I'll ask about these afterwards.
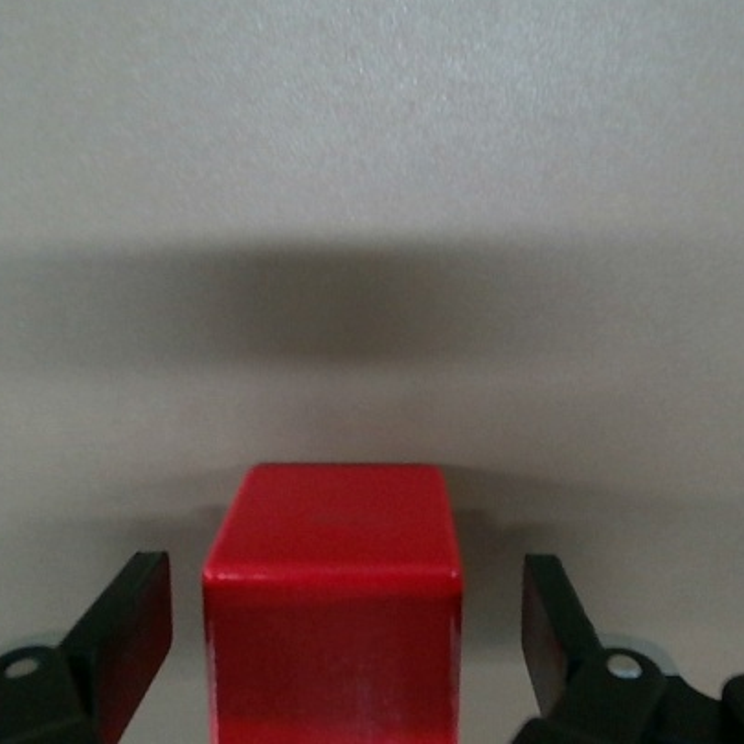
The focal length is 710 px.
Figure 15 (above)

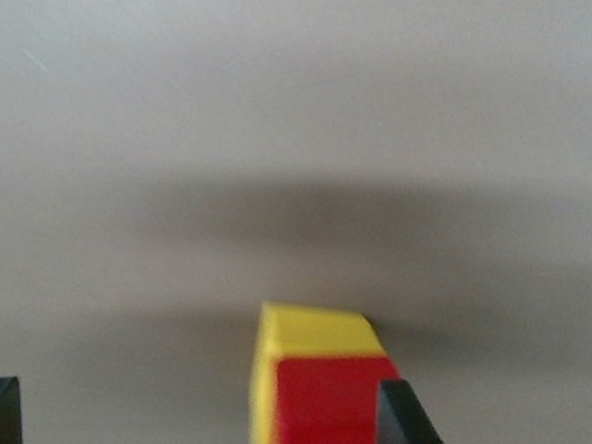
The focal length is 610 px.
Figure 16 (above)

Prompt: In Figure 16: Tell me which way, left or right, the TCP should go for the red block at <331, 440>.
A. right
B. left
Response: A

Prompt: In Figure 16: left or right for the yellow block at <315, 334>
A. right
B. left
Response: A

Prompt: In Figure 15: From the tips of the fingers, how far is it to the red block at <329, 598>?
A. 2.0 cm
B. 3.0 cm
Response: B

